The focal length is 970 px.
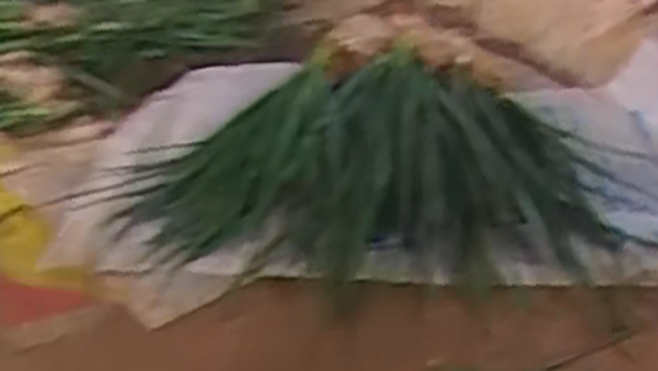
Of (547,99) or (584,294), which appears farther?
(547,99)

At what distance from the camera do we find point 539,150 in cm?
135.6

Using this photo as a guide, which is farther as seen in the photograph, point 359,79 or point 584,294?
point 359,79

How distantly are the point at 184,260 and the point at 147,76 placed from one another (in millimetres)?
572

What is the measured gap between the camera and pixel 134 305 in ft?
3.734

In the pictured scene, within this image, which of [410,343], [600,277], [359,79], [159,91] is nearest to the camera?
[410,343]

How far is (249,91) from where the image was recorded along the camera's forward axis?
1571 mm

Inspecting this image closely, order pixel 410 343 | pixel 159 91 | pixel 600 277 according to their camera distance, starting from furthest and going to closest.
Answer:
1. pixel 159 91
2. pixel 600 277
3. pixel 410 343

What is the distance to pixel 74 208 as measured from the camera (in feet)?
4.170

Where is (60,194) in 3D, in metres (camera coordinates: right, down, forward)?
(-0.372, 0.012, 1.363)

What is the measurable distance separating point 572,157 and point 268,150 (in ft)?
1.390

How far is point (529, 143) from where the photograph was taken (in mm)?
1373

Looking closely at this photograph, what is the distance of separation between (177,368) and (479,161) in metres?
0.473

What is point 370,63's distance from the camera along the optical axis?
1493mm

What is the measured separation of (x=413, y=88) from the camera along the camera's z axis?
1411mm

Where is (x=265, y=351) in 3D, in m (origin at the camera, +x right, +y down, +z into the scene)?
(-0.068, 0.178, 1.043)

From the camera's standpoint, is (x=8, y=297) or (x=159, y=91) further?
(x=159, y=91)

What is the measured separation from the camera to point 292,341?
3.452ft

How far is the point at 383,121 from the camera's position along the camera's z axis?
1329 millimetres

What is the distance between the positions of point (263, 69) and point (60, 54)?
40.6cm

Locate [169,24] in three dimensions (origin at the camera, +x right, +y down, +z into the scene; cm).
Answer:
(-29.0, -29.3, 177.1)

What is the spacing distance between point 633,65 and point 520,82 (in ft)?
0.594

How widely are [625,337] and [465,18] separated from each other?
0.879 meters
